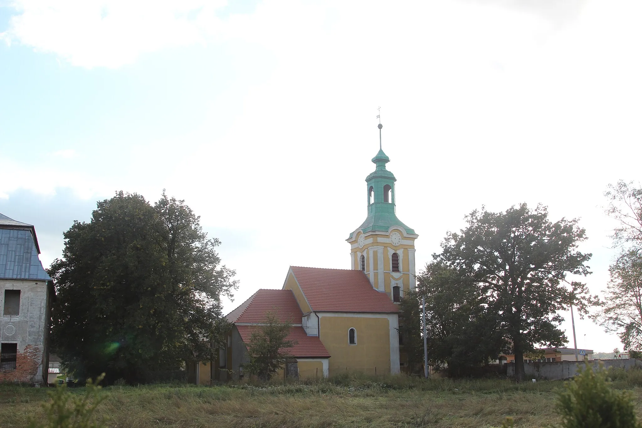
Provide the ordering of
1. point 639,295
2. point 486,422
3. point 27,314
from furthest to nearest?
point 639,295
point 27,314
point 486,422

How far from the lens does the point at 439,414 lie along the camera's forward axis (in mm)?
17875

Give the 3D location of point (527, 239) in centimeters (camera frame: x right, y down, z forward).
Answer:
(1235, 154, 3406)

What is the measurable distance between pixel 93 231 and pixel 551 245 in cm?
2568

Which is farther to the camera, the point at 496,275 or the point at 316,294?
the point at 316,294

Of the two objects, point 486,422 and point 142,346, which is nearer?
point 486,422

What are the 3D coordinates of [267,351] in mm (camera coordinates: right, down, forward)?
(-2955, 7635, 31719)

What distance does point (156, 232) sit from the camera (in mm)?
31844

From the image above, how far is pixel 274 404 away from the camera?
63.7 feet

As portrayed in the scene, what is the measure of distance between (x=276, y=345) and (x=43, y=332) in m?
12.0

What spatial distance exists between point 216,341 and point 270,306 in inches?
259

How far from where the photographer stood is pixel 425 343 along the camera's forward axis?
37000 millimetres

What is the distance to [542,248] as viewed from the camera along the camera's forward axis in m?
33.1

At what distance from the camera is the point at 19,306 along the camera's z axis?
28.2m

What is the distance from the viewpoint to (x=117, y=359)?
3066cm

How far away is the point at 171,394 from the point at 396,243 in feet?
87.3

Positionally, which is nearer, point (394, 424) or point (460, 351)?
point (394, 424)

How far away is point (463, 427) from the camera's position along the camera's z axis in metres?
15.4

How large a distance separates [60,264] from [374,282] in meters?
22.6

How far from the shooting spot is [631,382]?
1064 inches

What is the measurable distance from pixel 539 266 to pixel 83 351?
26972 mm

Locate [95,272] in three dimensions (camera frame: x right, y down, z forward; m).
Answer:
(-11.68, 3.01, 29.58)

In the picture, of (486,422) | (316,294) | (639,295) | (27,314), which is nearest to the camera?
(486,422)
